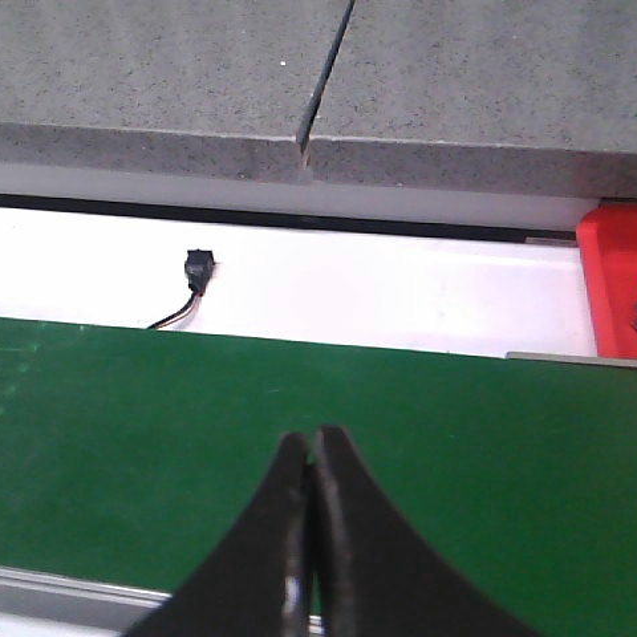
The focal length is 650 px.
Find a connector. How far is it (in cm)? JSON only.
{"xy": [199, 264], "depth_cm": 50.7}
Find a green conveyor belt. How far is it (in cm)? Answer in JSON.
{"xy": [88, 451], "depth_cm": 34.0}
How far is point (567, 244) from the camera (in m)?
0.52
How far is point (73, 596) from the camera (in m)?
0.31
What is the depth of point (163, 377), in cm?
36.8
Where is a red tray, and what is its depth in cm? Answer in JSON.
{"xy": [621, 238], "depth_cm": 49.4}
